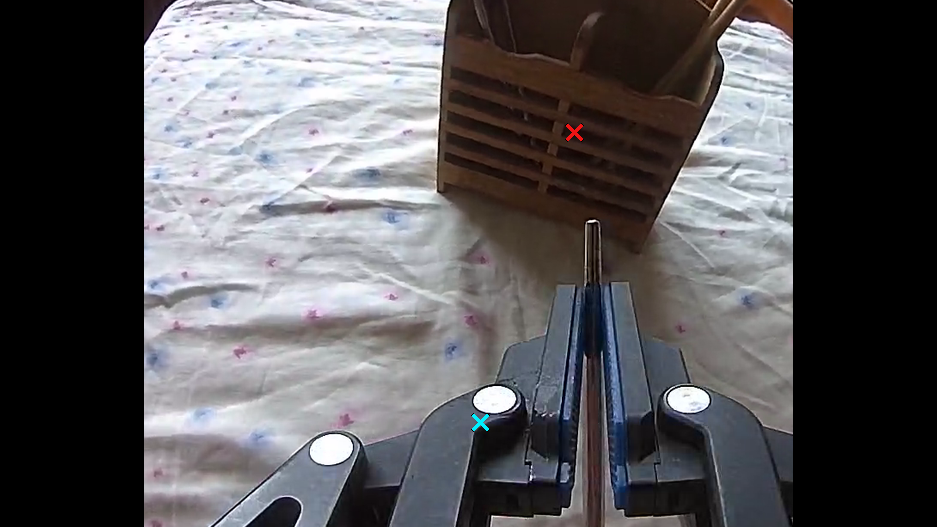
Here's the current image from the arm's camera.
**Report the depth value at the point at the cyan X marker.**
Roughly 75 millimeters from the viewpoint.

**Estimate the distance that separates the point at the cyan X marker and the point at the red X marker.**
Close to 234 millimeters.

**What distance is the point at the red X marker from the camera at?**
About 281 millimeters.

